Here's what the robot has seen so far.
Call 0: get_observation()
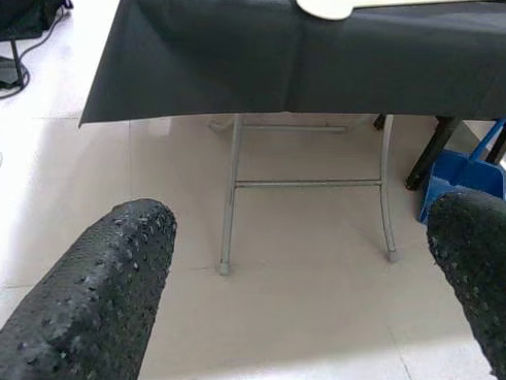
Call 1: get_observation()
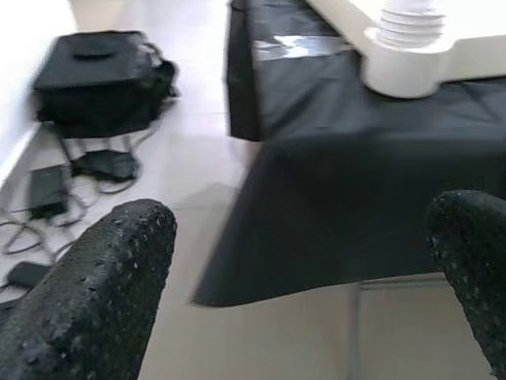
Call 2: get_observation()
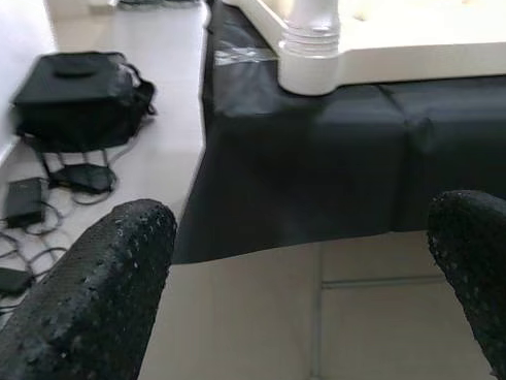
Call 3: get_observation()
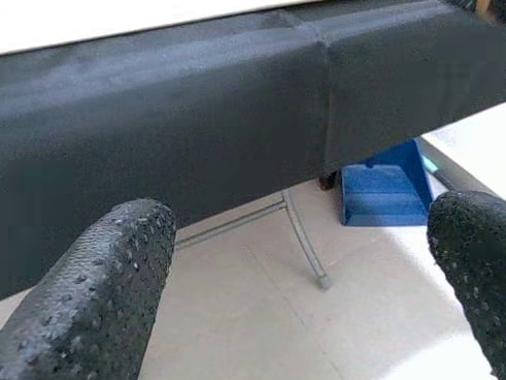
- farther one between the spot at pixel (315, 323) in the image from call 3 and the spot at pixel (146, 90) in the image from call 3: The spot at pixel (315, 323) in the image from call 3.
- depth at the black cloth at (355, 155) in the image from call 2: 322 millimeters.
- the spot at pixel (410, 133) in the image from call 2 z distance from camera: 320 millimeters.
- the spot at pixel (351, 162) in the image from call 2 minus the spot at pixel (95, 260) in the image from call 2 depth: 254 millimeters.
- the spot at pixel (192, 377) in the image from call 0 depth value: 835 millimeters.
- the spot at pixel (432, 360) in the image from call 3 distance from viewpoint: 862 millimeters.
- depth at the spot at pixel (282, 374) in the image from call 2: 912 millimeters.
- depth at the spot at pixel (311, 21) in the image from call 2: 320 millimeters.
